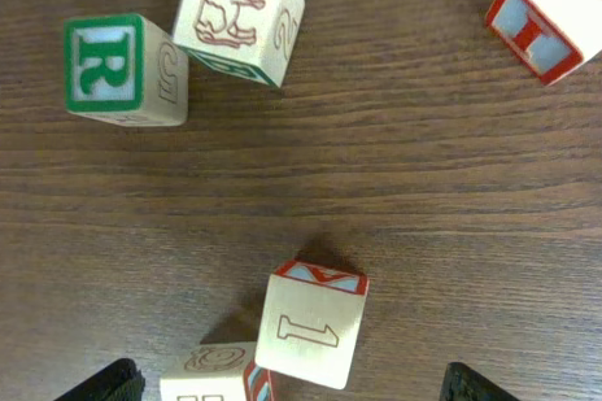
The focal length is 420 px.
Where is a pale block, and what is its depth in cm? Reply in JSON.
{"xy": [126, 65], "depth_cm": 13.5}
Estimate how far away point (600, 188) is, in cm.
13.5
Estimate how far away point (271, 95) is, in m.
0.157
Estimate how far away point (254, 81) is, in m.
0.158
